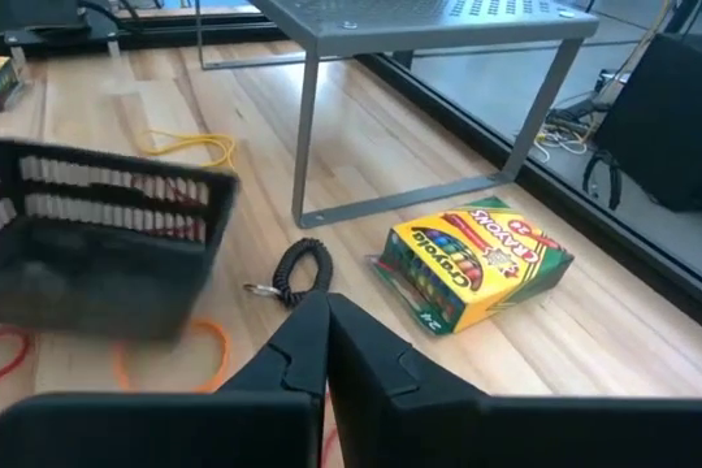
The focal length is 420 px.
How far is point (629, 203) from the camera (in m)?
1.887
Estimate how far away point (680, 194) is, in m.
1.802
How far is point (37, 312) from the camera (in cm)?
19.4
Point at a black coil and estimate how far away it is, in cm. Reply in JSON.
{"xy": [308, 246], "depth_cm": 28.7}
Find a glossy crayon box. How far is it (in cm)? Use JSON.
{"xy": [479, 259], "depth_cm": 26.0}
